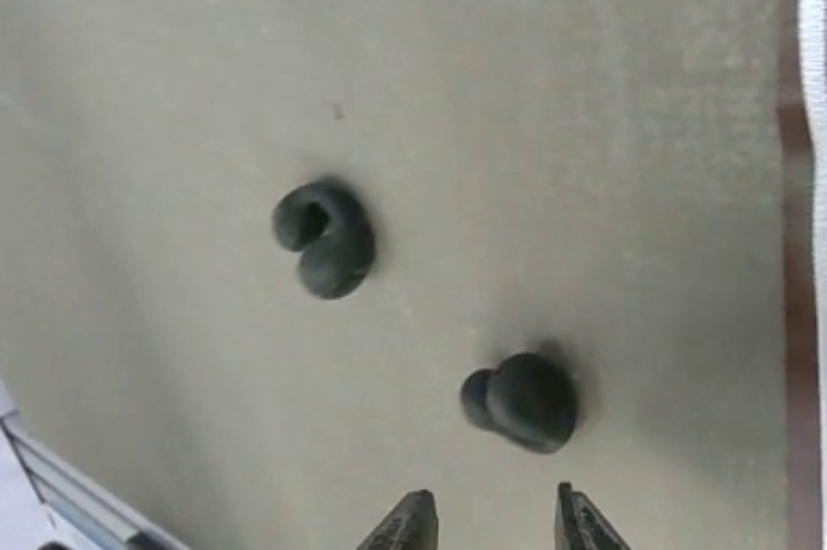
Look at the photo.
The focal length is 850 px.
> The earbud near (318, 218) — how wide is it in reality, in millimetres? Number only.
16
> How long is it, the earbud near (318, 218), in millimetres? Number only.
26
